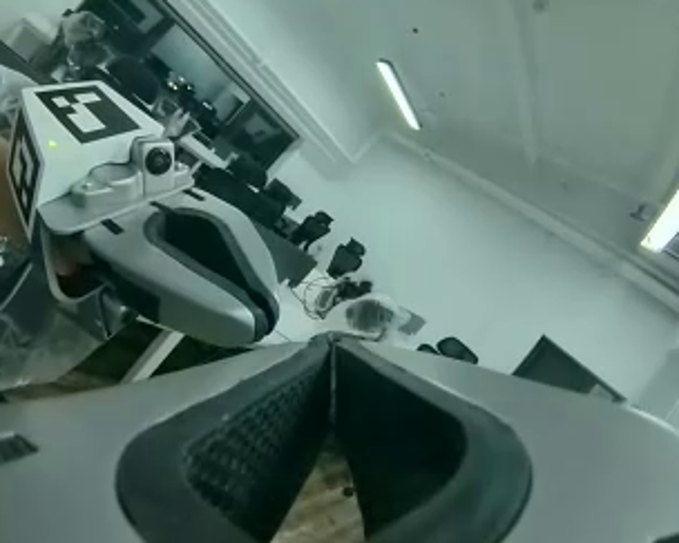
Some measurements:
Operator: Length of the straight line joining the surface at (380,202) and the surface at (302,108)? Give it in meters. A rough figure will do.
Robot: Straight-line distance, the surface at (380,202) to the surface at (302,108): 2.0 m.
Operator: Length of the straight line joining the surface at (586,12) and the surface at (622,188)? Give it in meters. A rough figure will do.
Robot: Straight-line distance, the surface at (586,12) to the surface at (622,188): 2.3 m.
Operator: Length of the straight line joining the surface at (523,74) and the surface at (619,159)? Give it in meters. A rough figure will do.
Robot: Straight-line distance, the surface at (523,74) to the surface at (619,159): 1.4 m.
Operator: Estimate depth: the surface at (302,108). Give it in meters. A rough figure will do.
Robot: From the lens, the surface at (302,108) is about 4.8 m away.
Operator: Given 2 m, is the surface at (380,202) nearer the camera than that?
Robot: no
